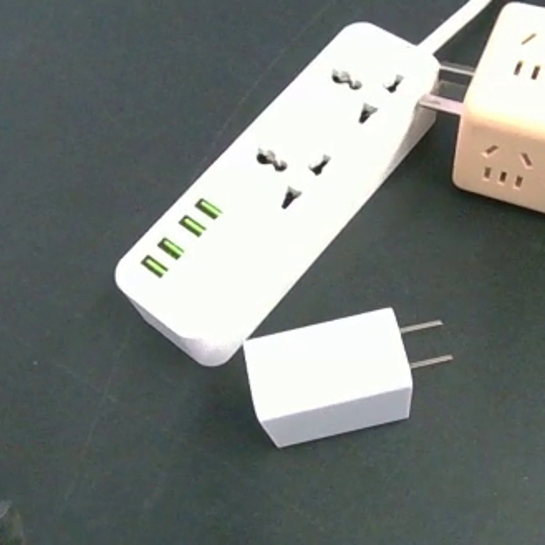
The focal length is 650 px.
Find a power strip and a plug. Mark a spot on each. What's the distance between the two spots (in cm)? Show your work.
Power strip: pixel (239, 237), depth: about 25.0 cm
Plug: pixel (332, 378), depth: about 20.6 cm
Offset across the image: about 6.1 cm
Depth offset = 25.0 - 20.6 = 4.4 cm
Straight-line distance = sqrt(offset across the image^2 + depth offset^2) = sqrt(6.1^2 + 4.4^2) = 7.5 cm
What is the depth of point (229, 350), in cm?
25.7
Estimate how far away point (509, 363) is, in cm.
25.0
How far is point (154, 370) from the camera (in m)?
0.266
